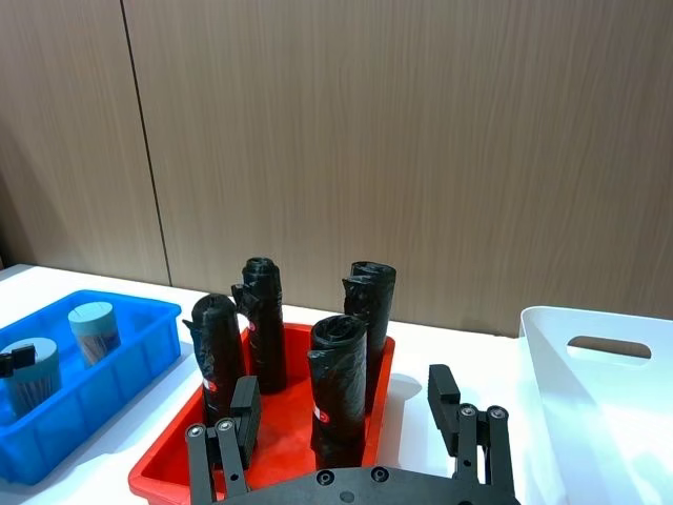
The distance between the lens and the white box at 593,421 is 440 millimetres.
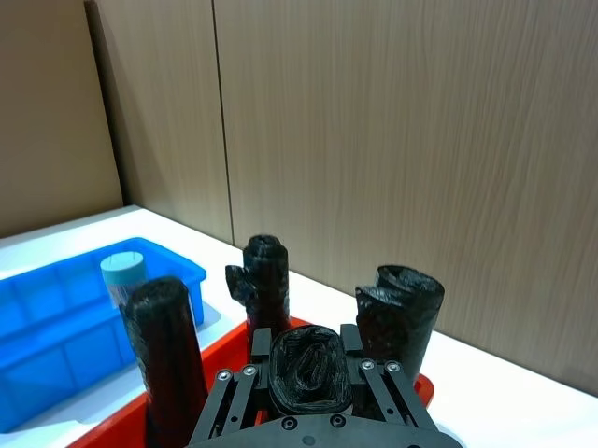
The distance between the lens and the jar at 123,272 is 432 millimetres.
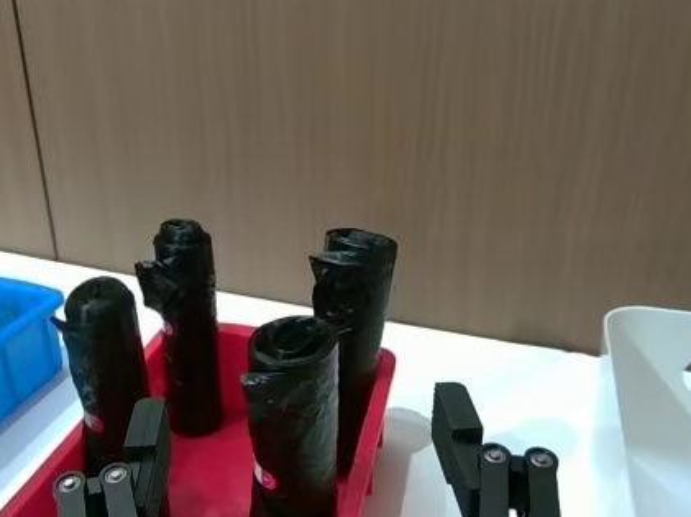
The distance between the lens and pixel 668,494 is 454 millimetres.
